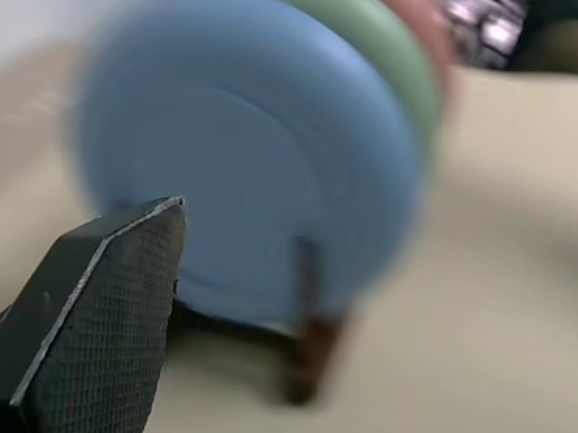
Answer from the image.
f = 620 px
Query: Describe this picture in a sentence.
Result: A black gripper finger is in front of a blurry row of upright blue, green and reddish plates, with a dark brown support below them on a pale surface.
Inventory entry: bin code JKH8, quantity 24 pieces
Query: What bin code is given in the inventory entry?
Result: JKH8
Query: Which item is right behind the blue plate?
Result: A green plate is right behind it.
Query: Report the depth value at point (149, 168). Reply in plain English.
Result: I'd say 11.8 inches.
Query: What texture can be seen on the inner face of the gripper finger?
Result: It has a fine grid-like texture.
